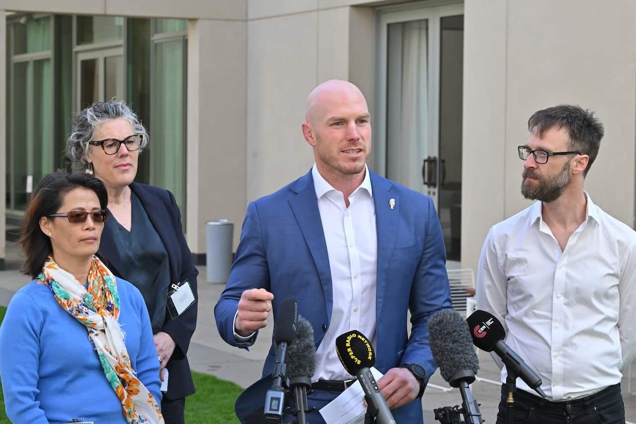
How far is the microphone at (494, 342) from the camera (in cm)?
317.2
